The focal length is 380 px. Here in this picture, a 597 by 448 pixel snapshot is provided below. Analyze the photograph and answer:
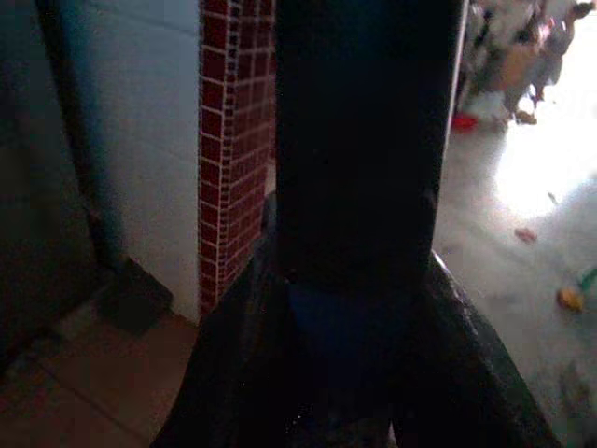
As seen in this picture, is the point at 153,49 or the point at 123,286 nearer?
the point at 153,49

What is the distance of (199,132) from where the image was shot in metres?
0.681

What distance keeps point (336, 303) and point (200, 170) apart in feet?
2.286

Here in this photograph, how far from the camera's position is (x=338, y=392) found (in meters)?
0.068

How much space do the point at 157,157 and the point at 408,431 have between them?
2.604 ft

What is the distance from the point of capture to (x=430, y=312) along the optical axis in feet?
0.203

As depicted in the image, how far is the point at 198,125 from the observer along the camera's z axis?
675 mm

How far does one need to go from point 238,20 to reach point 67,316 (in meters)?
0.773

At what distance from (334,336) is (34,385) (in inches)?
40.25

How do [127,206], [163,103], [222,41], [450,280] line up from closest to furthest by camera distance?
1. [450,280]
2. [222,41]
3. [163,103]
4. [127,206]

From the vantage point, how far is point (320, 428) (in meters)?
0.070

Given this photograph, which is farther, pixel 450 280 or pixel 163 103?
pixel 163 103

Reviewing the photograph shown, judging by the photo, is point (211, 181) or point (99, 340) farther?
point (99, 340)

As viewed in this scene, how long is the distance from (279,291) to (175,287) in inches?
37.79

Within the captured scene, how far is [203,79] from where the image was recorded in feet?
2.057

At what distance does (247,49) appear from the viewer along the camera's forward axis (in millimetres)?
610

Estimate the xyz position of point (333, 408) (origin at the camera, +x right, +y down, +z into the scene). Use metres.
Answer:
(0.006, 0.035, 0.069)

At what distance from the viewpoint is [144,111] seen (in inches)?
29.13

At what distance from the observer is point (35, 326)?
0.839 metres

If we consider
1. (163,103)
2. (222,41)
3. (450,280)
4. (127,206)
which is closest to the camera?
(450,280)

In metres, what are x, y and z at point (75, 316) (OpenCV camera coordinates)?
(-0.538, 0.232, 0.897)

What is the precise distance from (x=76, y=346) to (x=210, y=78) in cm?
71.1

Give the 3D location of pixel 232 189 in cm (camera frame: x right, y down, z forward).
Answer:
(-13.1, -5.9, 73.0)
